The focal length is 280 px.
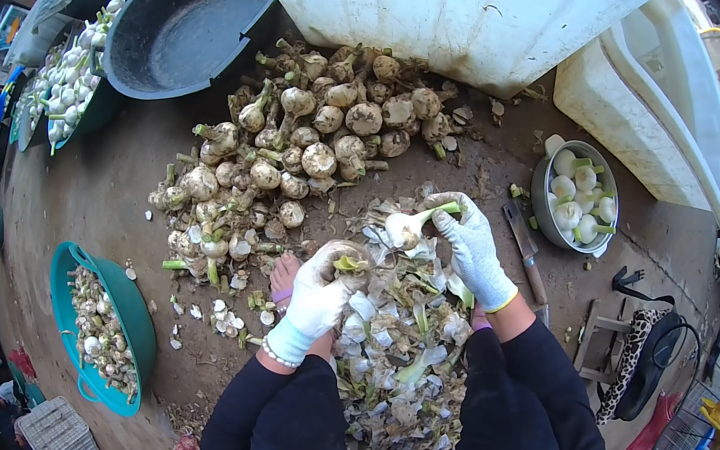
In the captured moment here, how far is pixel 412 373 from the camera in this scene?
49.6 cm

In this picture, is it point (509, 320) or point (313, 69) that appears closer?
point (509, 320)

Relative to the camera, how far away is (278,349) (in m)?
0.274

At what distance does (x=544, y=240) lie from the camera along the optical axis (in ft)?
1.677

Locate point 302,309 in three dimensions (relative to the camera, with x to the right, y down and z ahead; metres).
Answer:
(-0.060, 0.088, 0.274)

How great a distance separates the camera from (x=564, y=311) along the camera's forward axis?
1.672 feet

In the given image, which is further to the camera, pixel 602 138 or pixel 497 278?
pixel 602 138

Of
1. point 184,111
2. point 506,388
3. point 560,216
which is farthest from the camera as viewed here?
point 184,111

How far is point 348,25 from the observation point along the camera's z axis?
15.58 inches

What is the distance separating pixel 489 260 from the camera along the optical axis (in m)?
0.297

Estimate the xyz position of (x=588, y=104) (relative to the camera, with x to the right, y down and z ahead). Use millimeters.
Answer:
(477, -263, 390)

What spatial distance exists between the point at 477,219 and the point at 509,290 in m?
0.096

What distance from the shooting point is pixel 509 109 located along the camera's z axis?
0.510m

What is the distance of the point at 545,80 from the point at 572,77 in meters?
0.111

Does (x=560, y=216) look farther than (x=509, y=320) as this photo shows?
Yes

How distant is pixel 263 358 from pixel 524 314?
0.318 metres

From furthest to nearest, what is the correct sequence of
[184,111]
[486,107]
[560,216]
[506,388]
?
[184,111] → [486,107] → [560,216] → [506,388]

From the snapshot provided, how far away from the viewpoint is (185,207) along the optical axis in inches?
20.49

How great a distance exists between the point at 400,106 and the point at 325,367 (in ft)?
1.394

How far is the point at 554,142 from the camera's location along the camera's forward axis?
0.448m

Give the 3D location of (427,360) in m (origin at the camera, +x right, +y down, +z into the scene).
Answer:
(0.141, 0.280, 0.514)

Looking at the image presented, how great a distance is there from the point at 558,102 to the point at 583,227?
0.948 ft

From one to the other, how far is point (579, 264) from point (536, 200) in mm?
220
